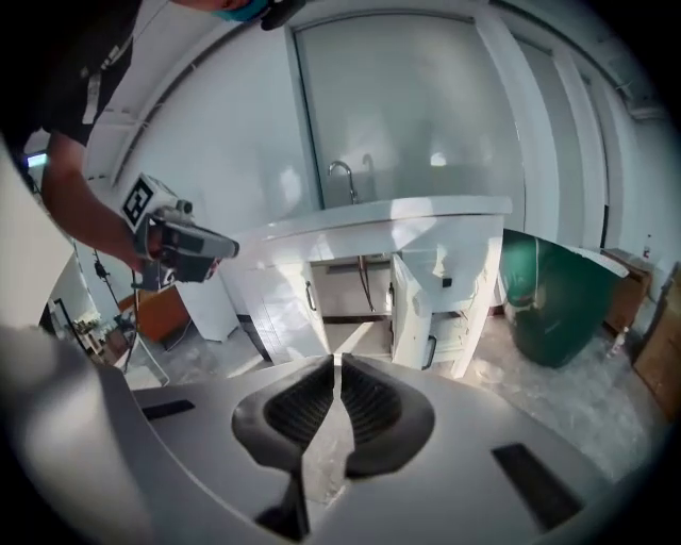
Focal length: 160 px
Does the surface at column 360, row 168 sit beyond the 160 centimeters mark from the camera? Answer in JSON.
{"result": false}
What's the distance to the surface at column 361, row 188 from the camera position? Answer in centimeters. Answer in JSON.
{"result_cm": 85.1}
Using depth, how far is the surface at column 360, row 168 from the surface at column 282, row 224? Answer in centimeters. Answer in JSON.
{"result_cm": 64.0}
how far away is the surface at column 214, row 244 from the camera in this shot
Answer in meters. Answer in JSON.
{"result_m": 0.169}
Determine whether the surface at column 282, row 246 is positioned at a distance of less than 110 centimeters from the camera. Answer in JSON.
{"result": true}
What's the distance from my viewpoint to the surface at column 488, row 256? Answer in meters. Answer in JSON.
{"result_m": 0.380}
